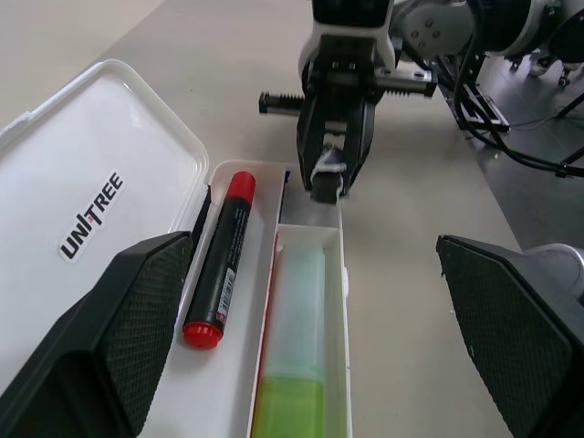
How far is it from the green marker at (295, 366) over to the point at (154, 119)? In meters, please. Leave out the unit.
0.170
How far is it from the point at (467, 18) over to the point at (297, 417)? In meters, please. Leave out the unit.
0.304
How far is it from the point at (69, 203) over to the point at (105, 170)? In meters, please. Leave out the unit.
0.029
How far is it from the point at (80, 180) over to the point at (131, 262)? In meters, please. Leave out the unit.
0.116
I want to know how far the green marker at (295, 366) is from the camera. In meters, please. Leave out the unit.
0.167
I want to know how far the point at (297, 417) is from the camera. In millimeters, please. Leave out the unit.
150
